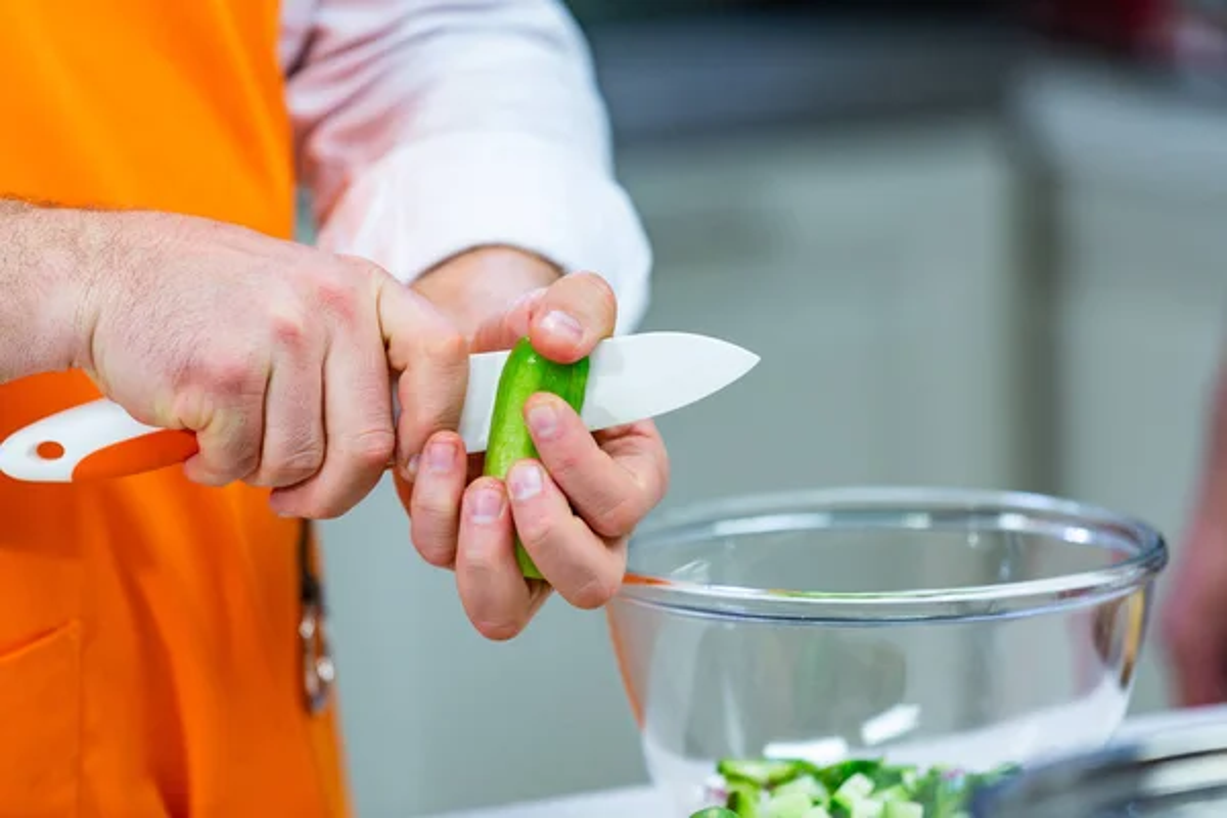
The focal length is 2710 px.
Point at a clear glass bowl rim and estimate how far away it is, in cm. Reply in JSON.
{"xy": [890, 602], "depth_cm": 95.7}
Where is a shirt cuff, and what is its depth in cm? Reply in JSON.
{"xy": [491, 211], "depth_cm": 116.4}
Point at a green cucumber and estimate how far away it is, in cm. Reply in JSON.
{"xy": [512, 422], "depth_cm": 95.4}
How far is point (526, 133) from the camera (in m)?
1.207
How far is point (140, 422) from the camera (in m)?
0.957
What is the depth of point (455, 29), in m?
1.268
